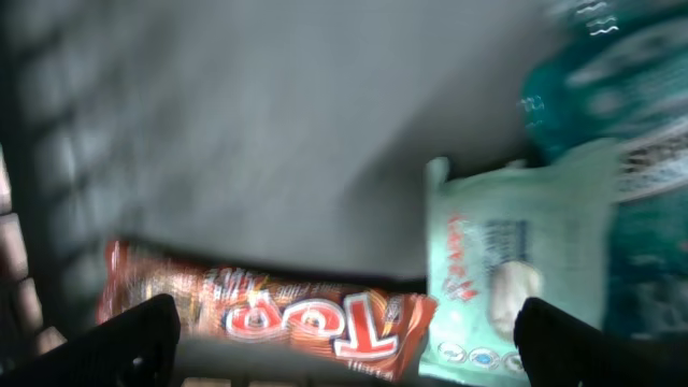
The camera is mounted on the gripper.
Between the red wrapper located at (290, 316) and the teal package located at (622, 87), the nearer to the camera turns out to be the teal package.
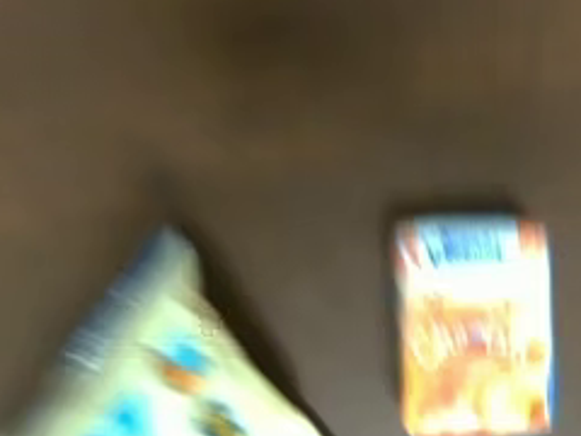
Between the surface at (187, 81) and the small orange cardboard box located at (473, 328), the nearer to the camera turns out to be the small orange cardboard box located at (473, 328).
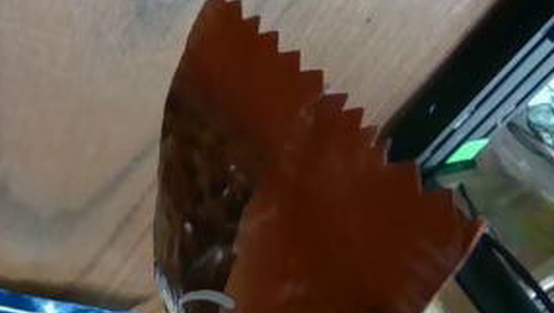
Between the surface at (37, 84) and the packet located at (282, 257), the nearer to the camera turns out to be the packet located at (282, 257).
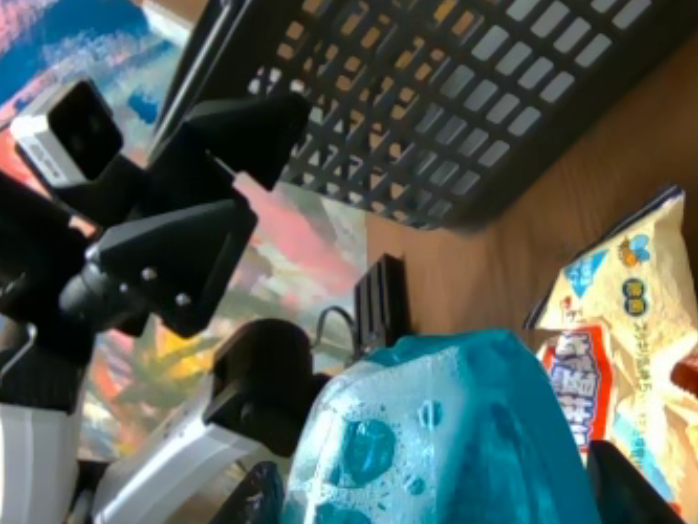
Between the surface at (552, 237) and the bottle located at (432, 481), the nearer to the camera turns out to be the bottle located at (432, 481).
